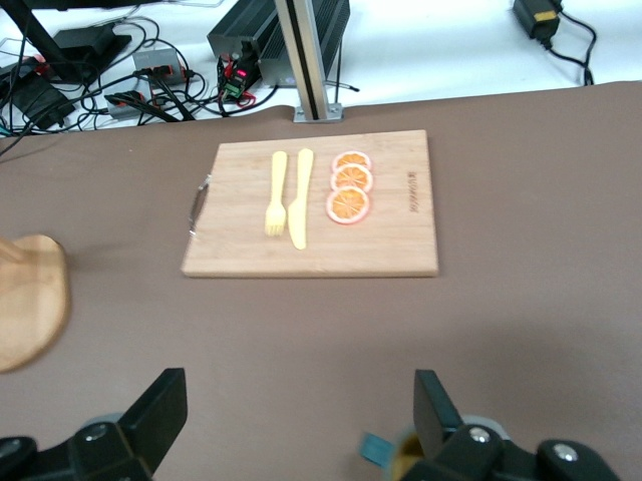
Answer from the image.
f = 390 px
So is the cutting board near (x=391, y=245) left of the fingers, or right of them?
right
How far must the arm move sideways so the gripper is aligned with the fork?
5.7 cm to the left
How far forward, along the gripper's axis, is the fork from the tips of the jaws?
~37.4 cm
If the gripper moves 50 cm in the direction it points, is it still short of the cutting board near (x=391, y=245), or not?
nope
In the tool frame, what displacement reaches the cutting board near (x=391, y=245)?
9.4 cm to the right, then 3.4 cm up, then 32.4 cm forward
